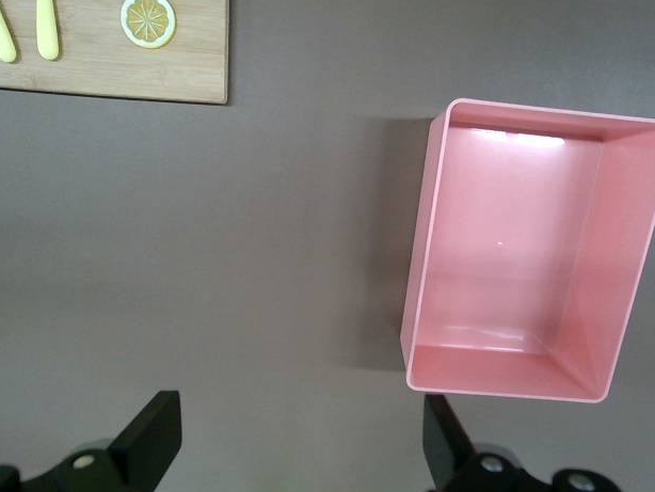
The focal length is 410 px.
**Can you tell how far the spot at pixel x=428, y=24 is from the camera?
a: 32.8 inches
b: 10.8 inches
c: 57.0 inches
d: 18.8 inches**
d: 18.8 inches

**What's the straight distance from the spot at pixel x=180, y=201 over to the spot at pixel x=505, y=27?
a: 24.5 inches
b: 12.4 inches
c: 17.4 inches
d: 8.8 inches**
c: 17.4 inches

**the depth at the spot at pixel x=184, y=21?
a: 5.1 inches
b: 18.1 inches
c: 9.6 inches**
b: 18.1 inches

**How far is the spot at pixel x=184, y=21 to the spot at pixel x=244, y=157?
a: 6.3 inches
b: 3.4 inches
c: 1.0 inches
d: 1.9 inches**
a: 6.3 inches

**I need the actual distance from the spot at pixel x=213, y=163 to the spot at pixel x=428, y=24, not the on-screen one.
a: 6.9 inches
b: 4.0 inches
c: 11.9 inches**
c: 11.9 inches

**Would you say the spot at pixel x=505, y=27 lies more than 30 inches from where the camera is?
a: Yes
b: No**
b: No

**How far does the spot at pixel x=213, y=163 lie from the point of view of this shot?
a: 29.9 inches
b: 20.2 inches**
b: 20.2 inches

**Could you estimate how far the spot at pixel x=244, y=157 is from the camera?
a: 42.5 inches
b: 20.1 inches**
b: 20.1 inches

